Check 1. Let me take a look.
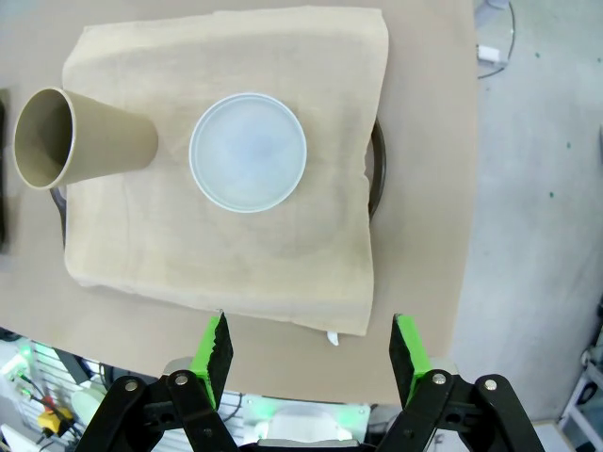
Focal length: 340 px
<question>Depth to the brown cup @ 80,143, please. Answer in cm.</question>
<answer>21.9 centimetres</answer>
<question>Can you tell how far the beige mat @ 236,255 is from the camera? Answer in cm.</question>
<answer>38.0 centimetres</answer>
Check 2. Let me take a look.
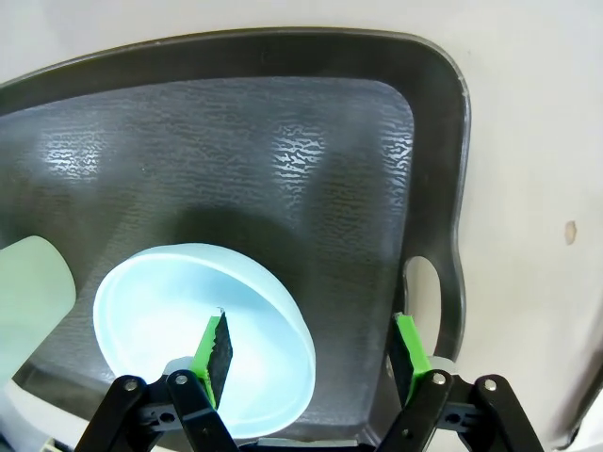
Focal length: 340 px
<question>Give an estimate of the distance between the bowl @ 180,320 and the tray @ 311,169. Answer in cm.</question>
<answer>10.3 centimetres</answer>
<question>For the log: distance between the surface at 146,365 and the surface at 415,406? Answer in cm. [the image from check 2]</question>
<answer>13.7 centimetres</answer>
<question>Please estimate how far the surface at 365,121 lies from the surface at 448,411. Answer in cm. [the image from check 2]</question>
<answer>12.7 centimetres</answer>
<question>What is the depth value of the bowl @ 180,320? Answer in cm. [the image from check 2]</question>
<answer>16.9 centimetres</answer>
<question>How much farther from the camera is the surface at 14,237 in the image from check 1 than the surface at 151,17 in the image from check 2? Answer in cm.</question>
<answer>28.0 centimetres</answer>
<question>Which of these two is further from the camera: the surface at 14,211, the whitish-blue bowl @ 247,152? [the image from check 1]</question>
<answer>the surface at 14,211</answer>
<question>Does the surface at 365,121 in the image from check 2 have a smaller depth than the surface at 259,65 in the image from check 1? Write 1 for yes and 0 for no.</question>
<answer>1</answer>
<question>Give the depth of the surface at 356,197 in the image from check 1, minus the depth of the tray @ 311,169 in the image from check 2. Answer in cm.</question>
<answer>18.3 centimetres</answer>
